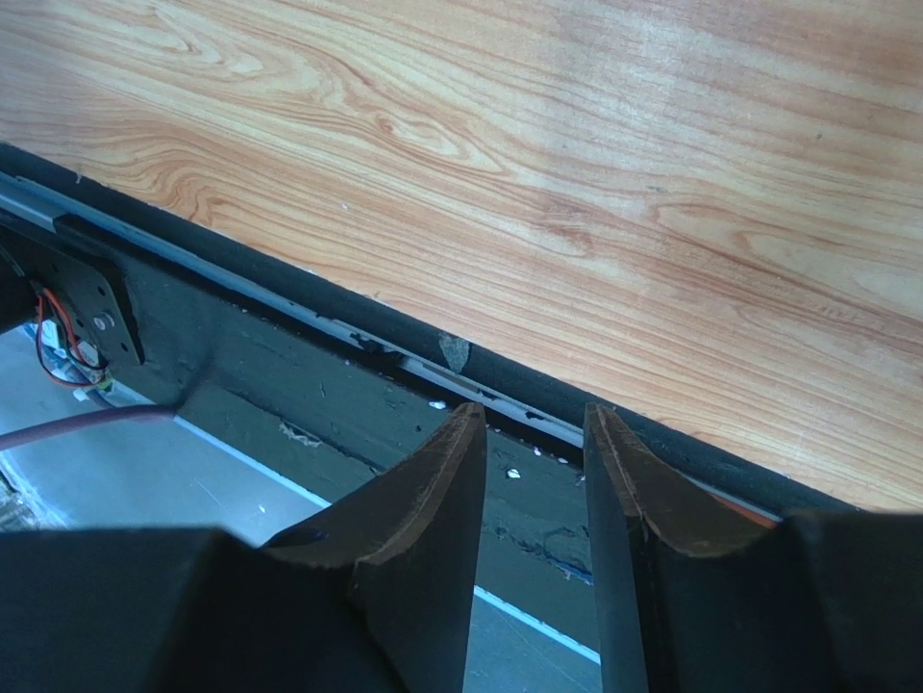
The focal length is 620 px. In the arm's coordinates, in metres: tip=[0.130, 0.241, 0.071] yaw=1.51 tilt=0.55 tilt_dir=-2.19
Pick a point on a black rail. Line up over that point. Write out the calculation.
Black rail: pixel (288, 361)
Where the gripper would land: (623, 301)
Offset right in the picture ≈ -0.170 m
Offset up in the picture ≈ -0.077 m
Picture right, in the arm's axes = (cos(yaw), sin(yaw)) = (cos(1.51), sin(1.51)) = (0.061, 0.998)
Picture up, in the arm's axes = (-sin(yaw), cos(yaw)) = (-0.998, 0.061)
Move = offset right × picture right + offset up × picture up = -0.170 × (0.061, 0.998) + (-0.077) × (-0.998, 0.061) = (0.066, -0.174) m
Goal = tip + move = (0.130, 0.241) + (0.066, -0.174) = (0.196, 0.067) m
Length of the move = √(0.066² + (-0.174)²) = 0.186 m
Lined up already (within 0.02 m)? 0.186 ≥ 0.02, so no
